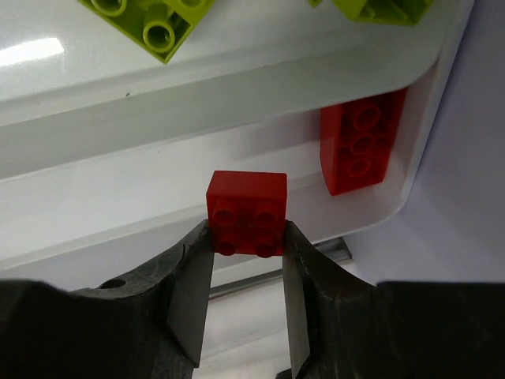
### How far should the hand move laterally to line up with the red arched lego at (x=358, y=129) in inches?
right by 2.1

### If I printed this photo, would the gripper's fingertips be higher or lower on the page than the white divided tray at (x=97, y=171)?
lower

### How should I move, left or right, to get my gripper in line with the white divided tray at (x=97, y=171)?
left

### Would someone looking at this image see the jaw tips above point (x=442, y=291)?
yes

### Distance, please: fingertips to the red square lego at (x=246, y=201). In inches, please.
1.1

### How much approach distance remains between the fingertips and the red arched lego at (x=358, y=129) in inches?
1.4

